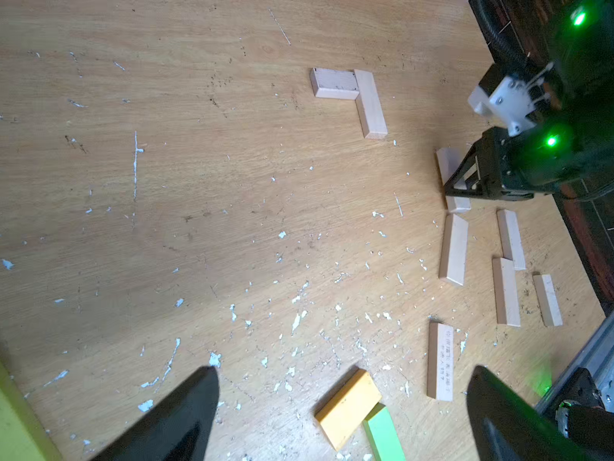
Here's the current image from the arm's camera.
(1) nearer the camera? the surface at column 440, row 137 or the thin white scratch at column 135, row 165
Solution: the thin white scratch at column 135, row 165
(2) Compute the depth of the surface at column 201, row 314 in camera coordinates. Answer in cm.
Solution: 22.7 cm
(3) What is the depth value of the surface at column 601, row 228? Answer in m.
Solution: 0.444 m
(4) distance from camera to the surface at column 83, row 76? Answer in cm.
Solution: 24.6 cm
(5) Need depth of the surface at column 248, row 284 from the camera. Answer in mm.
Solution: 245 mm
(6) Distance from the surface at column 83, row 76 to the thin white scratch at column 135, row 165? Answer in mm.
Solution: 84 mm
